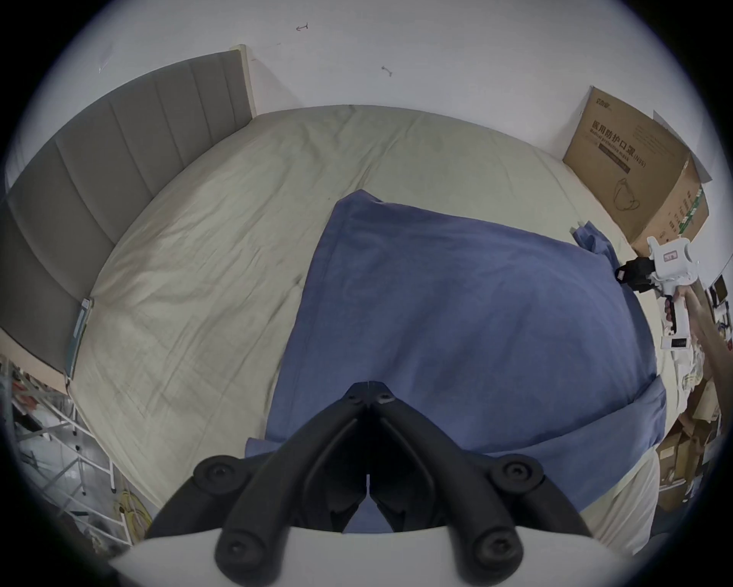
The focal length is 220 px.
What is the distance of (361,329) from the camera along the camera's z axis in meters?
0.181

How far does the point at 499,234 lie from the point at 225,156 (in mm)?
634

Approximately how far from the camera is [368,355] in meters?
0.168

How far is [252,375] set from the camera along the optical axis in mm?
162

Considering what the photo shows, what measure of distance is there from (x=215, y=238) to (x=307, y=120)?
55.9 cm

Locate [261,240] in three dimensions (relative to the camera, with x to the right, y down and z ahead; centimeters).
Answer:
(-12.9, -6.6, 24.3)

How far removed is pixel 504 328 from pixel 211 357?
0.284 m

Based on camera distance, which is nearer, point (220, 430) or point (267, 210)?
point (220, 430)

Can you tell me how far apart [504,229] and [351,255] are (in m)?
0.216

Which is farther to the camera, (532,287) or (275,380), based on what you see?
(532,287)

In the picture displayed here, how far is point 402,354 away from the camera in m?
0.170

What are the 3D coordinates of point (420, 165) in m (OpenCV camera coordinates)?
(0.102, -0.244, 0.356)

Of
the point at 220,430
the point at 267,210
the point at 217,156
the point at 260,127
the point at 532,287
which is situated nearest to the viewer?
the point at 220,430

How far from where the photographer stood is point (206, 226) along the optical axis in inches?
10.42

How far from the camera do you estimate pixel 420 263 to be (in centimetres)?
22.0

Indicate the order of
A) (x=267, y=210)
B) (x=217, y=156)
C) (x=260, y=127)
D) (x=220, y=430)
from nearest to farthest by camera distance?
(x=220, y=430) → (x=267, y=210) → (x=217, y=156) → (x=260, y=127)

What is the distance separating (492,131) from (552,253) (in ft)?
2.505

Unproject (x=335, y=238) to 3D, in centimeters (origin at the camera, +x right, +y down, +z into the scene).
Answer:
(-3.6, -6.5, 24.3)

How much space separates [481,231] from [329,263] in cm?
19.7

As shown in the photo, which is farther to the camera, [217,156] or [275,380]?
[217,156]

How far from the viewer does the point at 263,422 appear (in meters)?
0.142

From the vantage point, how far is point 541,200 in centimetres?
34.3

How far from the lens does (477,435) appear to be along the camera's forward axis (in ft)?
0.440
